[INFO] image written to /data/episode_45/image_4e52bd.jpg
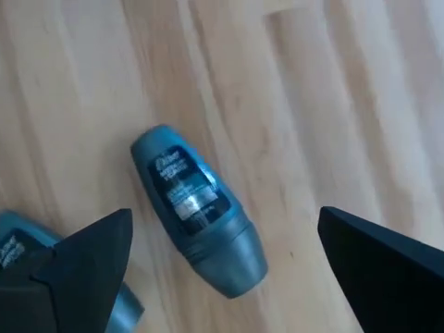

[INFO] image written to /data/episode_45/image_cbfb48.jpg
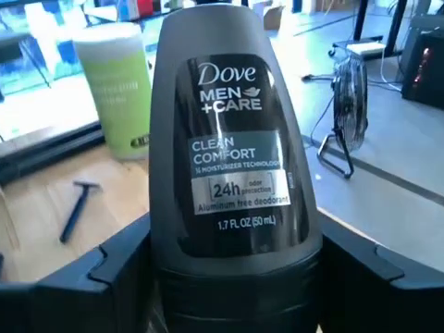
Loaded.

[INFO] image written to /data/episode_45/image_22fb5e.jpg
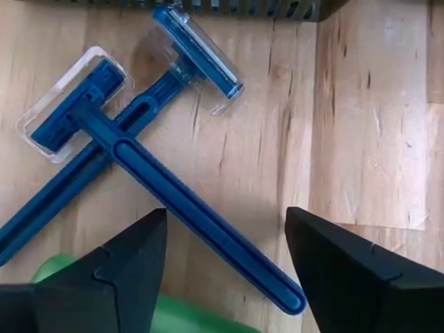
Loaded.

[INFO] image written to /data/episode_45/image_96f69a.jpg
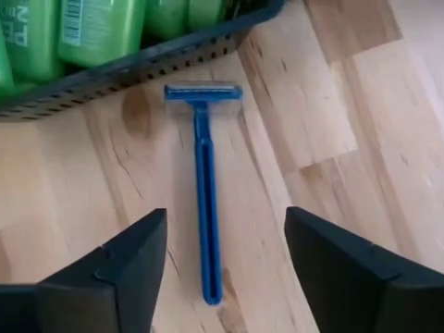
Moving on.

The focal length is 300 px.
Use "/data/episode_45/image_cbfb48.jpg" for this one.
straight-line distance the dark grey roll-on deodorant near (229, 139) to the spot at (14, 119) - 2870 mm
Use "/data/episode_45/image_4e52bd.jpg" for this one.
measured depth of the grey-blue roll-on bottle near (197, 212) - 158 mm
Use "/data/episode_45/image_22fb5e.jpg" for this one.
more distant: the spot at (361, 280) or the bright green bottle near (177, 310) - the bright green bottle near (177, 310)
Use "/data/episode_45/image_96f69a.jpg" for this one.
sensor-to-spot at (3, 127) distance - 166 mm
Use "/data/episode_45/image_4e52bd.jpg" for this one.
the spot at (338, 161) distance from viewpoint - 209 mm
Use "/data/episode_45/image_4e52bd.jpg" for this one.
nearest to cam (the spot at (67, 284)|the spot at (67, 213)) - the spot at (67, 284)
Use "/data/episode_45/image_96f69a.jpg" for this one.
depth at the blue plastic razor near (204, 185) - 158 mm
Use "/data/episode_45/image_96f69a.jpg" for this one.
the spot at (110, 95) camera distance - 167 mm
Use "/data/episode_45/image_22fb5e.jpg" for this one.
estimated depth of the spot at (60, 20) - 119 mm
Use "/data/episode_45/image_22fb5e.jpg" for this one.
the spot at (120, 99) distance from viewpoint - 116 mm
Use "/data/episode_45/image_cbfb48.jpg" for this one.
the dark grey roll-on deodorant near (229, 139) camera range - 74 mm
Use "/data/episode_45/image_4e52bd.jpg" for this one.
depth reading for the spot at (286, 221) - 205 mm
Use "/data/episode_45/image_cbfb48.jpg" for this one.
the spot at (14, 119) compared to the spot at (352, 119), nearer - the spot at (352, 119)
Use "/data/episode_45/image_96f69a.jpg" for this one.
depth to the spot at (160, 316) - 159 mm
